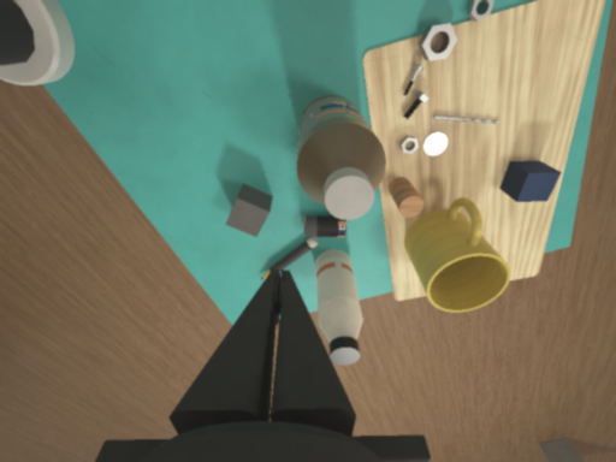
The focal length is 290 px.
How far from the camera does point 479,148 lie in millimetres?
320

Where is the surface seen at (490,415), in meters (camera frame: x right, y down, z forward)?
(1.264, 1.280, 2.034)

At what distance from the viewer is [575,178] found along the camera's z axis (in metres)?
0.34

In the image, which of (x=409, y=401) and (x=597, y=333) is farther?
(x=409, y=401)

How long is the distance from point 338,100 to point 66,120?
1036mm

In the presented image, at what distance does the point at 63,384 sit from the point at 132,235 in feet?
4.34

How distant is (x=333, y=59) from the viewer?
273 mm

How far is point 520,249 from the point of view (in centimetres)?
39.9

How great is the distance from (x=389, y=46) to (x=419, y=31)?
0.092 feet

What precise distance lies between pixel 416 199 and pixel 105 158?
1.111 feet

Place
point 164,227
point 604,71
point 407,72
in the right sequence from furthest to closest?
1. point 604,71
2. point 164,227
3. point 407,72

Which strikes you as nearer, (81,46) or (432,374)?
(81,46)

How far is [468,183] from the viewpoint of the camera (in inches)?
13.49

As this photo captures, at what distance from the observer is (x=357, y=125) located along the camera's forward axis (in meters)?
0.20

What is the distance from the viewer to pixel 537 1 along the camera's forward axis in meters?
0.25

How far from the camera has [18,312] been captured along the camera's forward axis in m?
1.39

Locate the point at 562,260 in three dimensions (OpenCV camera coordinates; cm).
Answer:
(108.8, 12.6, 125.4)
